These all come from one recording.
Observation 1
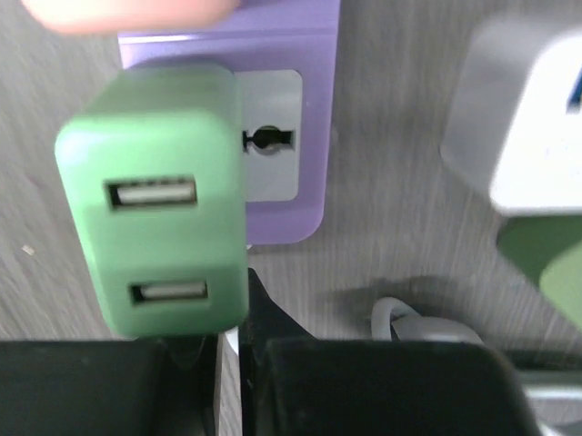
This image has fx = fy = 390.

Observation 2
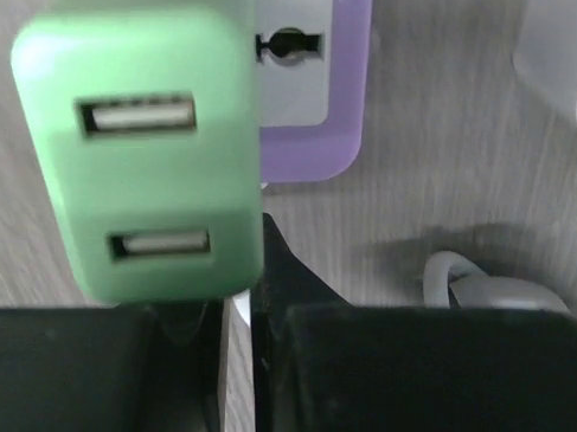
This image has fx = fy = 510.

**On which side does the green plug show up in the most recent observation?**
left

